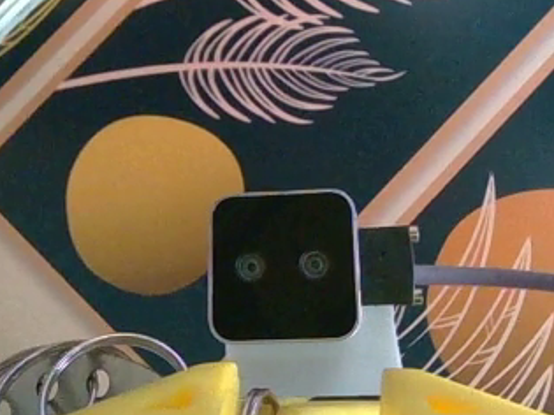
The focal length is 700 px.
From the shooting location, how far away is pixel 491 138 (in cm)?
66.9

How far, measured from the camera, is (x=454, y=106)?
672 millimetres

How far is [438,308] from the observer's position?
671 millimetres

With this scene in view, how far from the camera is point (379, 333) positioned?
19.8cm

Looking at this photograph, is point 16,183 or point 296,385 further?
point 16,183

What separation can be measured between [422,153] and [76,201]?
1.135 feet

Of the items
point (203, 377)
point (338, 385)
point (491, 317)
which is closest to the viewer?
point (203, 377)

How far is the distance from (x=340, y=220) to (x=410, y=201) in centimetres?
48.9

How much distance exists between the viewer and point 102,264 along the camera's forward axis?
697 mm

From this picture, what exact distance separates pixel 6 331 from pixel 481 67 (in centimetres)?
53.4

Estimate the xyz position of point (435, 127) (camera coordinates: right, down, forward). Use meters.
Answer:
(0.155, -0.079, 0.674)

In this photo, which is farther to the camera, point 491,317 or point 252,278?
point 491,317

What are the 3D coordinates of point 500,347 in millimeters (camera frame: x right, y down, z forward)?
(212, 132, 665)

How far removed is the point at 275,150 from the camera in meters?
0.69

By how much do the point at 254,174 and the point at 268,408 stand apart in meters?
0.59

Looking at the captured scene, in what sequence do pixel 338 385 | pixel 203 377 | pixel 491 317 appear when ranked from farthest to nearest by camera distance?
1. pixel 491 317
2. pixel 338 385
3. pixel 203 377

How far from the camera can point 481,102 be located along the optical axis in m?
0.67

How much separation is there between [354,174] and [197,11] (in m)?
0.23

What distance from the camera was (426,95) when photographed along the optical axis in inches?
26.56

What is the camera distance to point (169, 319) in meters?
0.69

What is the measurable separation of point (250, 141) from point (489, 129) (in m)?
0.23

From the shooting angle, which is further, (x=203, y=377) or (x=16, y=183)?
(x=16, y=183)

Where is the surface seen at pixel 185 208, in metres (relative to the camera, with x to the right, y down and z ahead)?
(-0.089, 0.000, 0.692)
